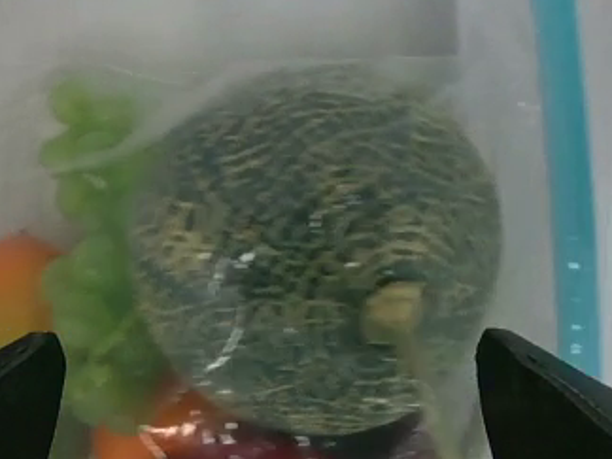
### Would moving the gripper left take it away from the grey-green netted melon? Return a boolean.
True

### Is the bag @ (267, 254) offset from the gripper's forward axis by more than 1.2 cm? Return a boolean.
True

